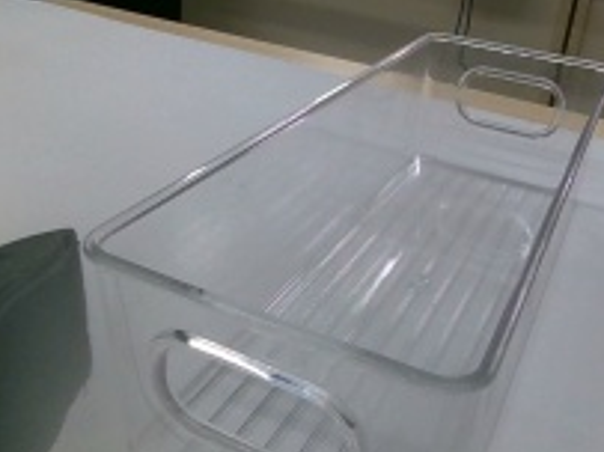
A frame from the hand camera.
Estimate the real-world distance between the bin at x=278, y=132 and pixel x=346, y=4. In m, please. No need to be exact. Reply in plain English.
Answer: That's roughly 1.49 m.
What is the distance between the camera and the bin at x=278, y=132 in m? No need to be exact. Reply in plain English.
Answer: About 0.22 m.
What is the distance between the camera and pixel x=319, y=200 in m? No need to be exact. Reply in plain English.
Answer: 0.28 m.
